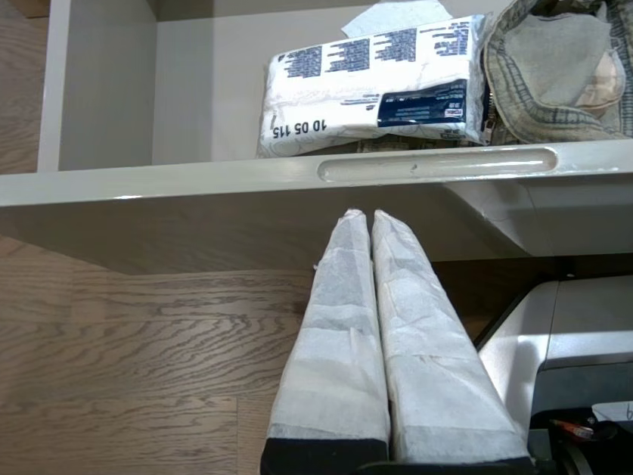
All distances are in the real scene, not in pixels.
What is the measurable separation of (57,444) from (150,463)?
0.17 metres

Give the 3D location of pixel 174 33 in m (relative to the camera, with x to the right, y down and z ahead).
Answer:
(-0.152, -0.218, 0.537)

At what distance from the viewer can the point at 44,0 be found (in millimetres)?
1034

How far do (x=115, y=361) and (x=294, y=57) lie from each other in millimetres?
642

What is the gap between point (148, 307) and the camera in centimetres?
88.1

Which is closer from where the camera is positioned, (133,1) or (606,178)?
(606,178)

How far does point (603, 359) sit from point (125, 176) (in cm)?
55.4

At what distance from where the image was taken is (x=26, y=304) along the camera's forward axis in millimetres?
904

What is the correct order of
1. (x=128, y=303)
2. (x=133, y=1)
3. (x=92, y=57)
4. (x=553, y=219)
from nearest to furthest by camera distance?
(x=553, y=219) → (x=92, y=57) → (x=133, y=1) → (x=128, y=303)

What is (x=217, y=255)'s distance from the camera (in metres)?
0.41

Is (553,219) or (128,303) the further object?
(128,303)

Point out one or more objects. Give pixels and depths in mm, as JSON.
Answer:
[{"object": "dark label", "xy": [423, 105], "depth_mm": 397}]

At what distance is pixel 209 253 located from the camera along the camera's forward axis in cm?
40.6

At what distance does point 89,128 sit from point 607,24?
42.8 centimetres

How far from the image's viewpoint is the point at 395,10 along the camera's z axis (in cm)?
52.0

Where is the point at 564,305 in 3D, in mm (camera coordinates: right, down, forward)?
(298, 82, 581)

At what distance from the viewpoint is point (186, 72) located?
525 mm

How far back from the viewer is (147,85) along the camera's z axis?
502mm
